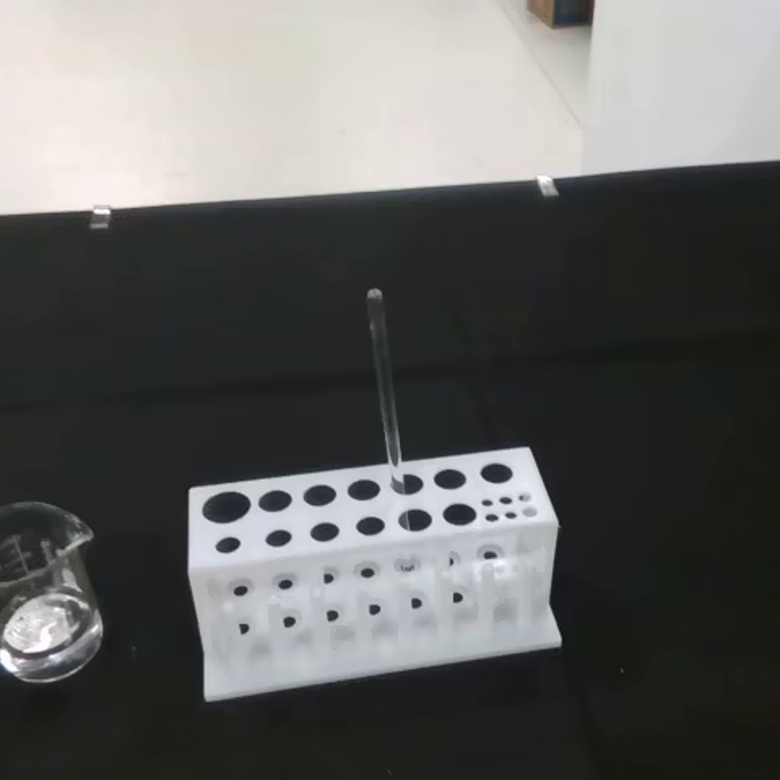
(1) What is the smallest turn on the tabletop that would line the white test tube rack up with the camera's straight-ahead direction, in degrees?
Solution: 83 degrees
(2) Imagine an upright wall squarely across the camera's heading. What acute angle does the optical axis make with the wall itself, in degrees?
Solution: 51 degrees
